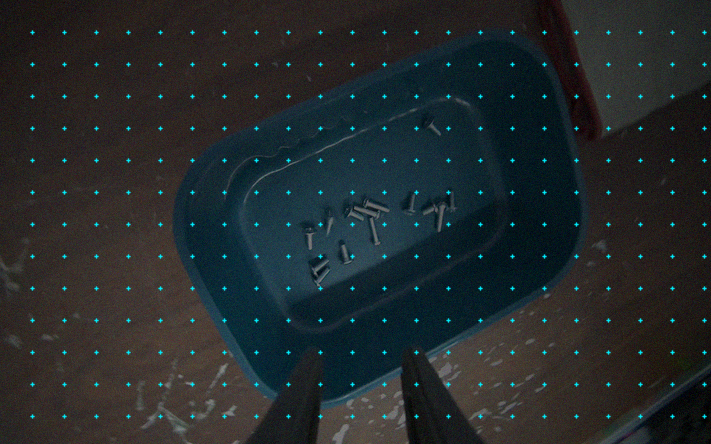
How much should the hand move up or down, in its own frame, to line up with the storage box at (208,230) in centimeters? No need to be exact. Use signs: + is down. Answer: -1
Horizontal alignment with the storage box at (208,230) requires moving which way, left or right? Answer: left
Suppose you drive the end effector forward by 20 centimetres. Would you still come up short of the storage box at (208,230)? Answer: no
